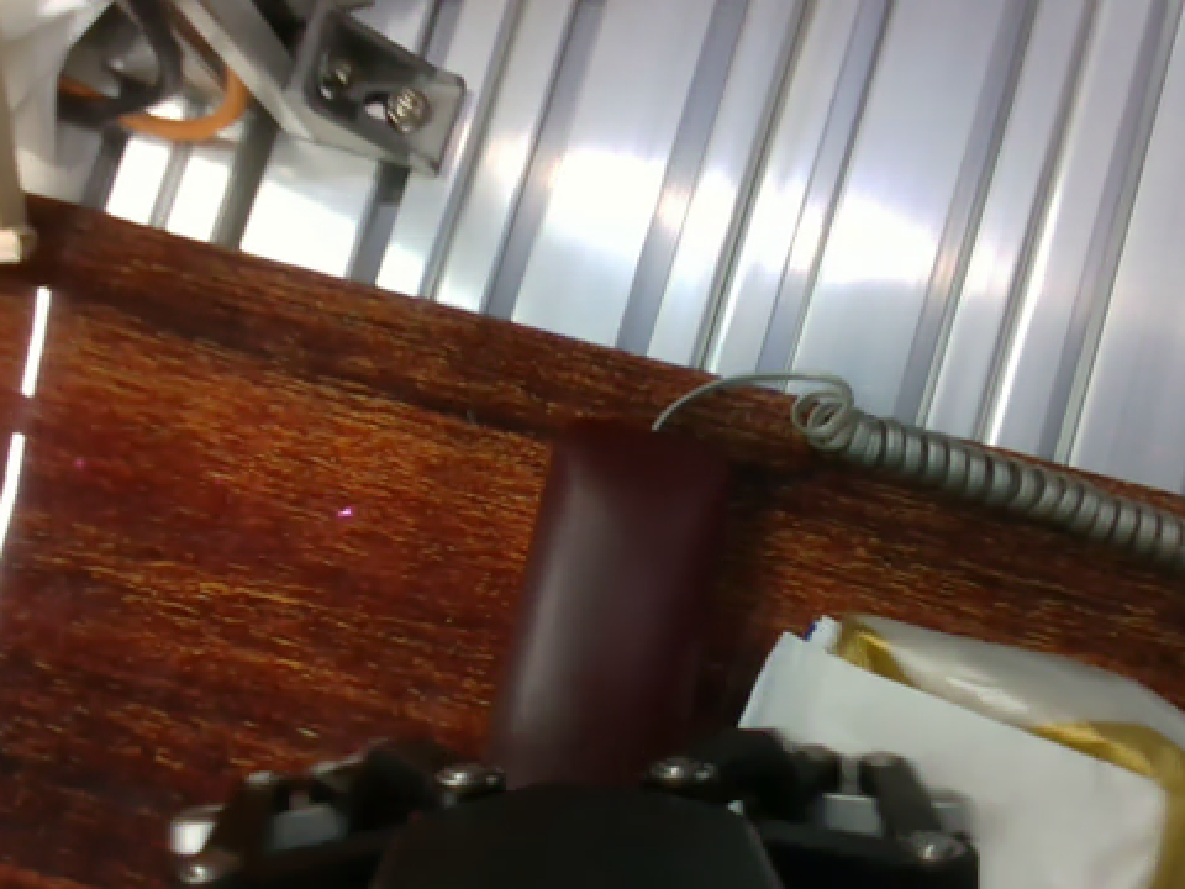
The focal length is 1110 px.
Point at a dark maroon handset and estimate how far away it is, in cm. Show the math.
Location: (625, 544)
Endpoints: (523, 598), (701, 629)
Size in pixels = sqrt((701 - 523)^2 + (629 - 598)^2) = 181 px
Real size: about 4.5 cm
Distance = focal length * real size / size in pixels = 1110 * 4.5 / 181 = 27.6 cm
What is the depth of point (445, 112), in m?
0.312
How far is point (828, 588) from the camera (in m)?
0.300
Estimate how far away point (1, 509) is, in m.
0.306
